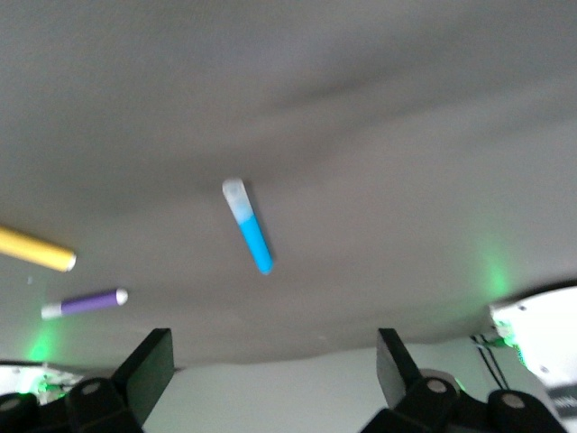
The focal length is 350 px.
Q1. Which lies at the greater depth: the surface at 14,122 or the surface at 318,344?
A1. surface at 318,344

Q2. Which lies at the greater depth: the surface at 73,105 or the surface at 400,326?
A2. surface at 400,326

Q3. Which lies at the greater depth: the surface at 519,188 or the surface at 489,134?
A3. surface at 519,188

